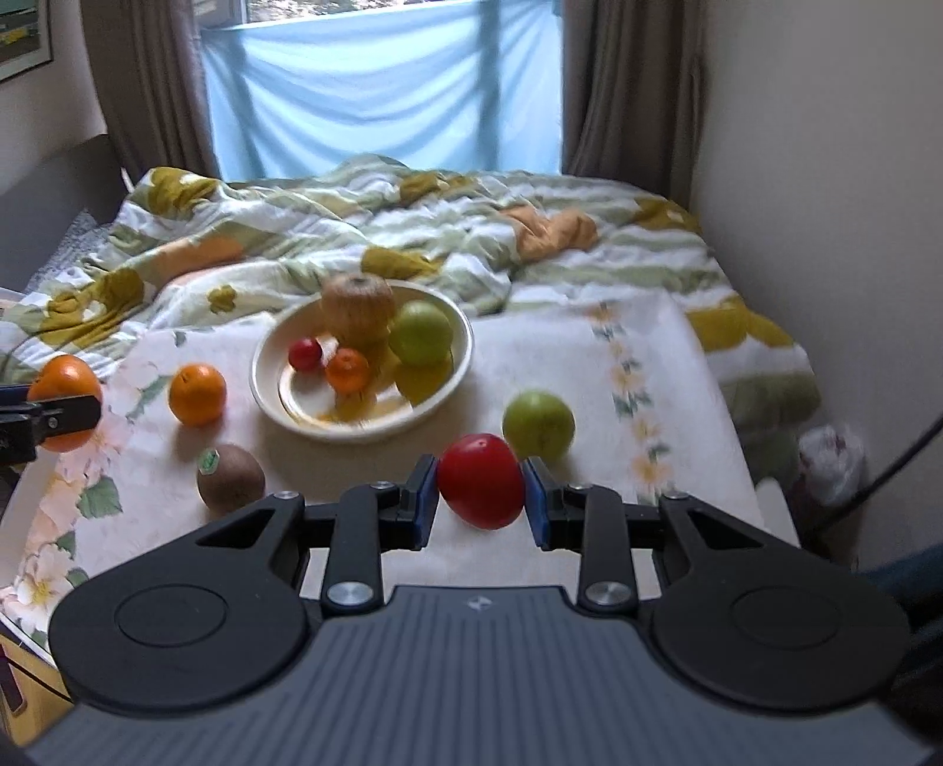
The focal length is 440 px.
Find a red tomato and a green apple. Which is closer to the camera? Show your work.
Red tomato: pixel (479, 472), depth ~ 12.6 cm
Green apple: pixel (538, 426), depth ~ 29.8 cm
Comparison: 12.6 < 29.8
Closer: red tomato
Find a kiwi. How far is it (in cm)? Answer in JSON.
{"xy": [230, 477], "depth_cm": 26.5}
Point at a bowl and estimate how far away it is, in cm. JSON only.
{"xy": [299, 402], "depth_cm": 35.8}
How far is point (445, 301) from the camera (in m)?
0.41
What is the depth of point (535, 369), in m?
0.40
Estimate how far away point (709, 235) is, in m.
1.15
